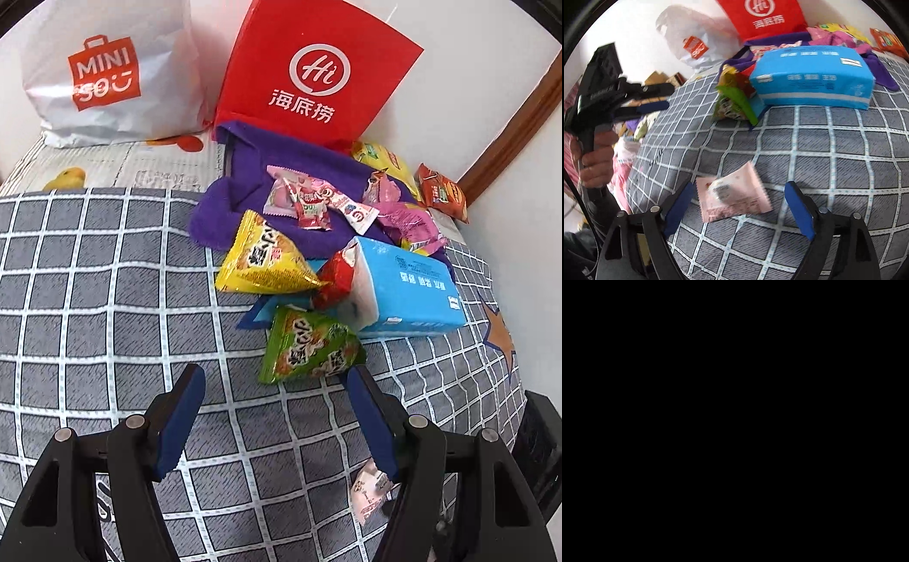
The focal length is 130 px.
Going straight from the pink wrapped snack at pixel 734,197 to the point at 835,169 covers 4.0 inches.
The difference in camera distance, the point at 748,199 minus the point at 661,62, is -22.0 inches.
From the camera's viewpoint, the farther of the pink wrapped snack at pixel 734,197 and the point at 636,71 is the point at 636,71.
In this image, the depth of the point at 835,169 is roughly 3.9 inches.
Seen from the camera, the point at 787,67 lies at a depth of 5.1 inches.
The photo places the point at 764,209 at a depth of 4.4 inches.
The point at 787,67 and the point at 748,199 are 6.0 inches apart.
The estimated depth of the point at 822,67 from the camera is 4.1 inches.
